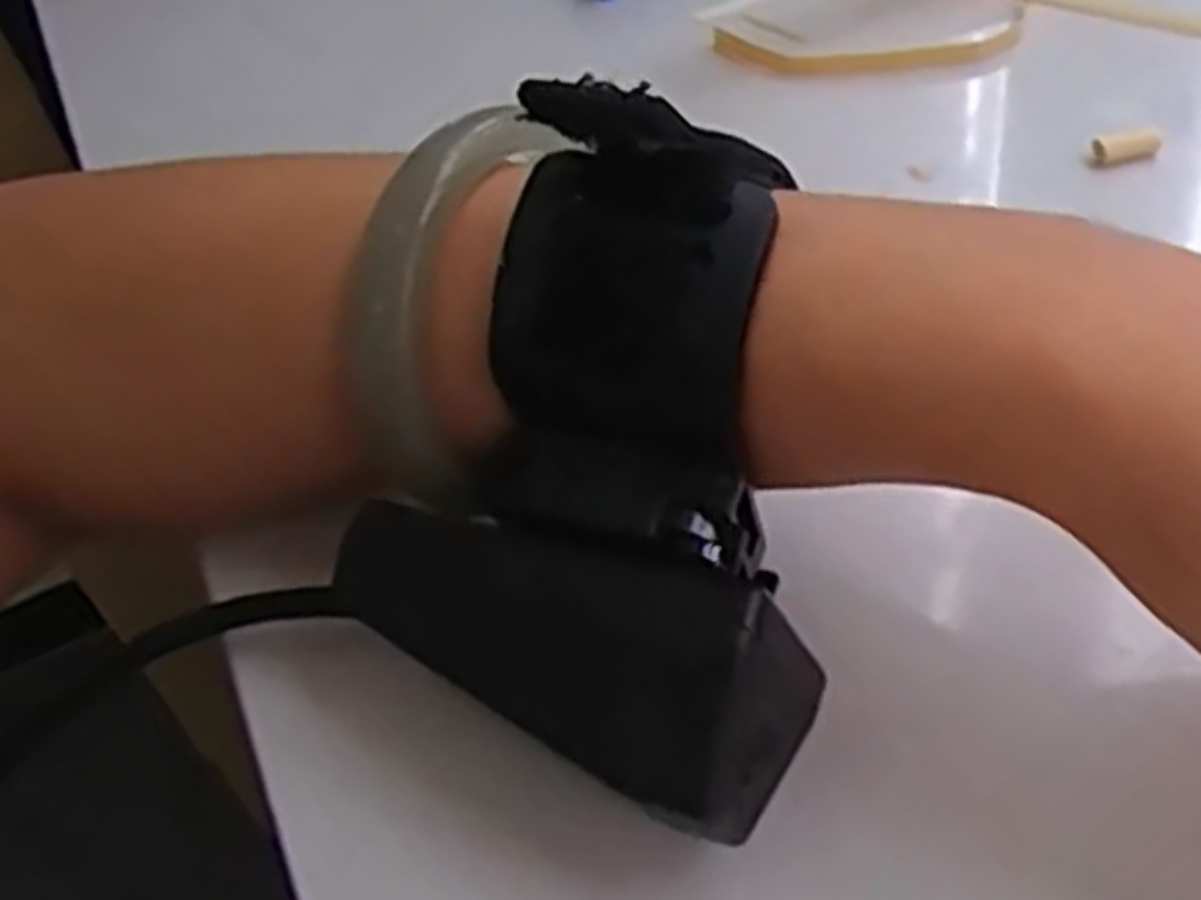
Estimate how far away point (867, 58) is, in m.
0.34
